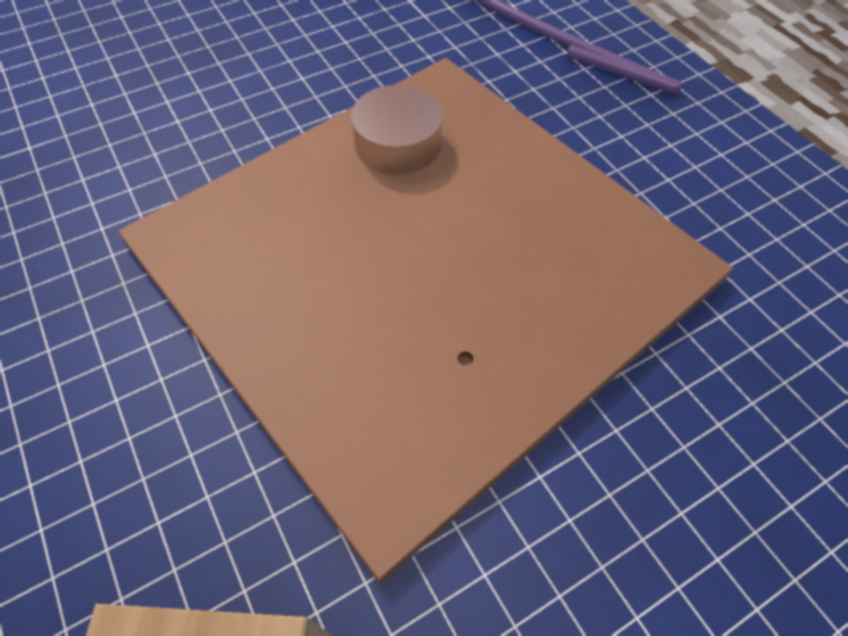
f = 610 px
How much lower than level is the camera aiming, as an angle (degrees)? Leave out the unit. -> 58
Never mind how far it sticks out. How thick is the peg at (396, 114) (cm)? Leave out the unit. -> 4
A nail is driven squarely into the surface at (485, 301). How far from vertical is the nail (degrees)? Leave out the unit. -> 0
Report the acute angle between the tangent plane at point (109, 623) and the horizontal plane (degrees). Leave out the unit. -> 0
